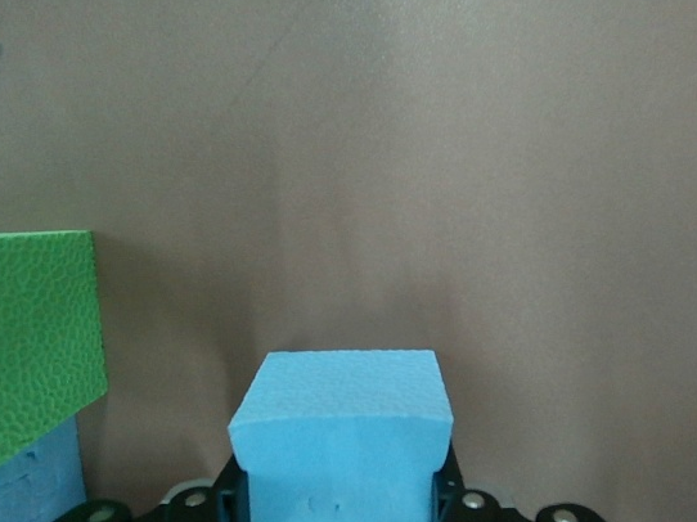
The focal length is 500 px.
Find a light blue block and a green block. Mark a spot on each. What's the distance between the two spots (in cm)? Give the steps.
Light blue block: pixel (342, 450), depth ≈ 12.9 cm
Green block: pixel (27, 346), depth ≈ 14.1 cm
Difference in the image plane ≈ 9.5 cm
Depth difference = 14.1 - 12.9 = 1.2 cm
Total distance = √(difference in the image plane² + depth difference²) = √(9.5² + 1.2²) = 9.6 cm
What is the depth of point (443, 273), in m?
0.179
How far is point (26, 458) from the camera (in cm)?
15.9
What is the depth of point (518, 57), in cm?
16.9
